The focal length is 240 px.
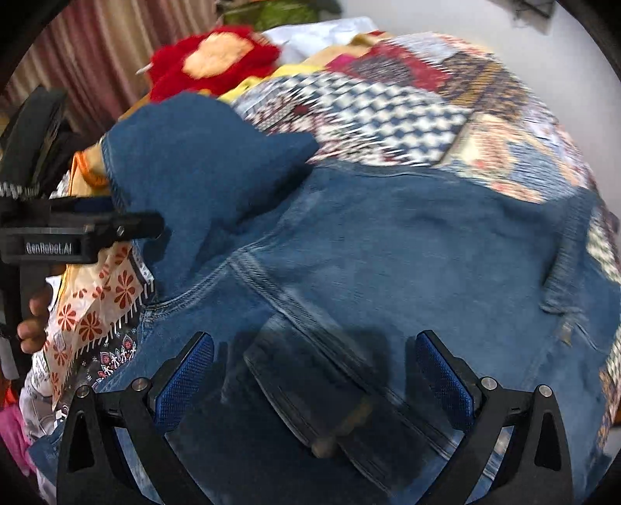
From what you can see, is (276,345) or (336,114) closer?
(276,345)

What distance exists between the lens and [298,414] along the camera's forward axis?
0.100 metres

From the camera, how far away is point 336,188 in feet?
0.586

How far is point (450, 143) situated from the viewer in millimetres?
191

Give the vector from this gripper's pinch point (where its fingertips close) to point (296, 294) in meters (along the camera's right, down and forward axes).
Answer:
(-0.011, -0.018, 0.006)

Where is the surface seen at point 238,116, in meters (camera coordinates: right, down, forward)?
(-0.079, -0.150, 0.204)

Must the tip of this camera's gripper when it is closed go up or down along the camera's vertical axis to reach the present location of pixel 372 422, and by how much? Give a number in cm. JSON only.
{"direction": "down", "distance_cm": 4.5}

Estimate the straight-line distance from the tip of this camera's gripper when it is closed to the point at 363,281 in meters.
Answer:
0.038

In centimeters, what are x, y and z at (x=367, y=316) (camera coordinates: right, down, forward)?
(2.9, 2.9, 12.5)

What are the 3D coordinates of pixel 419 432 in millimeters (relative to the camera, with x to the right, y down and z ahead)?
(58, 93, 96)

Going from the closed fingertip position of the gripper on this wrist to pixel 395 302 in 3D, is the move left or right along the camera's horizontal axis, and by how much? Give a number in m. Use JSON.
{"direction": "right", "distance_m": 0.045}

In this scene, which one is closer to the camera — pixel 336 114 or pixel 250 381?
pixel 250 381

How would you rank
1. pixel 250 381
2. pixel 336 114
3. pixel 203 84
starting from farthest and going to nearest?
pixel 203 84
pixel 336 114
pixel 250 381

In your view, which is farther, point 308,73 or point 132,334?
point 308,73

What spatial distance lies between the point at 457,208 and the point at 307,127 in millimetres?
175

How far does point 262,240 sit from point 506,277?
0.174 m

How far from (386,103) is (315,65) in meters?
0.212

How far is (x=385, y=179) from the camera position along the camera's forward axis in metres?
0.171

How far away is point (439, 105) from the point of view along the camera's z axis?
0.200 m

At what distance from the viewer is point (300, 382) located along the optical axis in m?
0.108

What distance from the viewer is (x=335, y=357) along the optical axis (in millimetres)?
114

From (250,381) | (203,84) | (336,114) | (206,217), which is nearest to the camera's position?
(250,381)

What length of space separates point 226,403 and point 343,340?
0.074 m

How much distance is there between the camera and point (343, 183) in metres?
0.181

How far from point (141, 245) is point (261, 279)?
108 millimetres

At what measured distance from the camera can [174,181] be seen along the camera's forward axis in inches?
6.44

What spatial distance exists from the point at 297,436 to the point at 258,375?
39 millimetres
